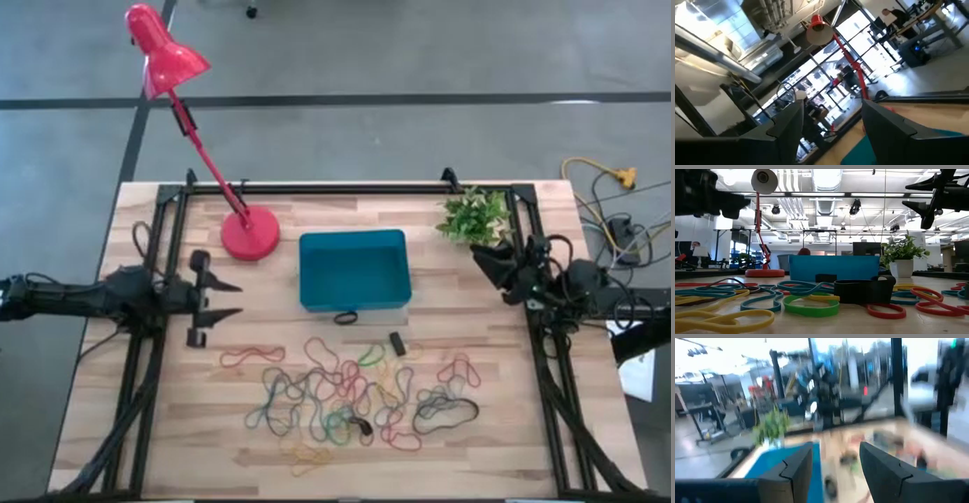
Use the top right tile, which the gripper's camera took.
**Depth of the bin at (x=868, y=154) from the viewer (m)? Return JSON.**
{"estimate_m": 0.44}

**What is the depth value of the point at (x=838, y=73) (m)? Return JSON.**
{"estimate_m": 4.20}

**Estimate how far from the lens the point at (x=798, y=142) is. Use m. Return JSON.**
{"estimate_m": 0.09}

